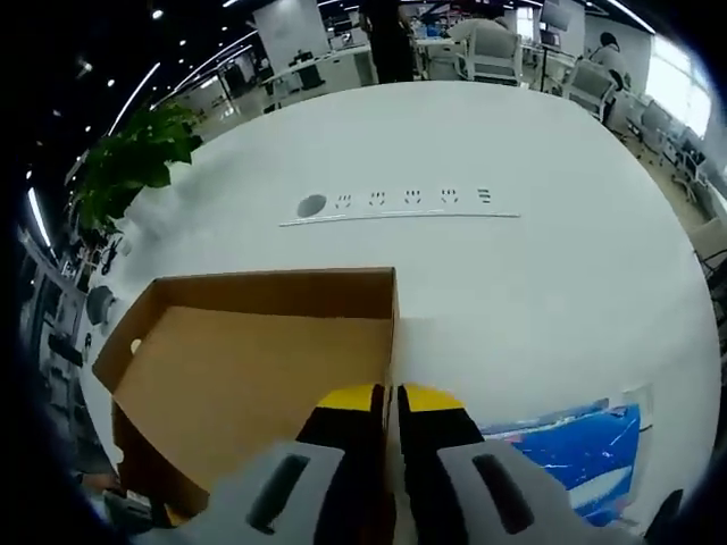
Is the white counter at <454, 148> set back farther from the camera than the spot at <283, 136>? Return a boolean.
False
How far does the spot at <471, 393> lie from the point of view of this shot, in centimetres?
15.1 cm
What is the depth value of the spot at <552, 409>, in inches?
5.0 in
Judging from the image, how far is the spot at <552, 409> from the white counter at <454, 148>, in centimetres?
33.9 cm
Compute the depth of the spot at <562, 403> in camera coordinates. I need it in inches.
5.0 in
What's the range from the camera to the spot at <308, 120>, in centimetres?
46.9 cm
